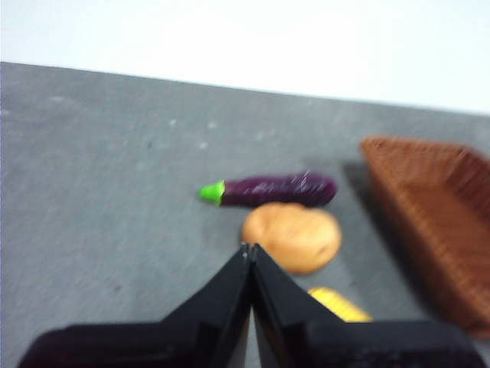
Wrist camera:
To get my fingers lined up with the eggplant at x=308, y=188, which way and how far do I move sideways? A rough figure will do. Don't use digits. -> right by sixty-nine millimetres
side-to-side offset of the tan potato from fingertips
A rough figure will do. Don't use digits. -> right by forty-six millimetres
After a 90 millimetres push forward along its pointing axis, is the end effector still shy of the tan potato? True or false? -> true
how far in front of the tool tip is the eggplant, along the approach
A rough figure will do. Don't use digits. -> two hundred seventy-one millimetres
